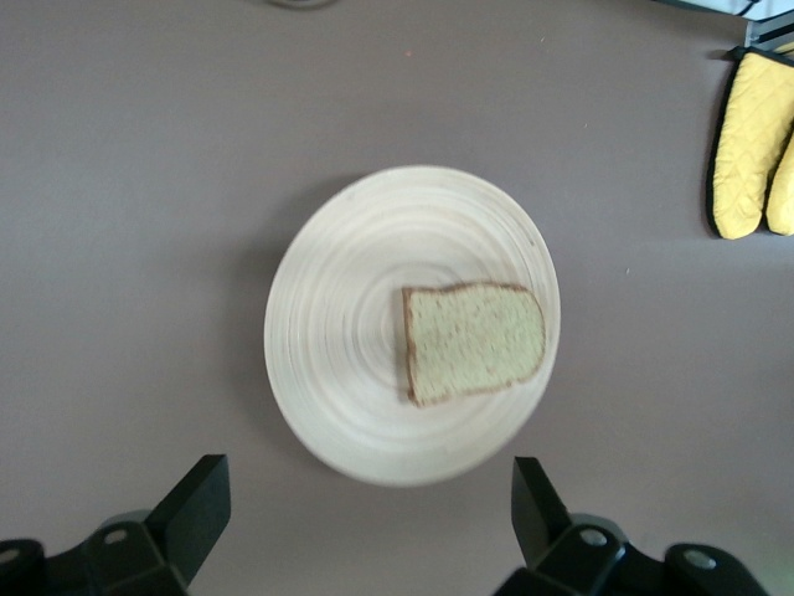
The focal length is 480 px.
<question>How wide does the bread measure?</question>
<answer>14.2 centimeters</answer>
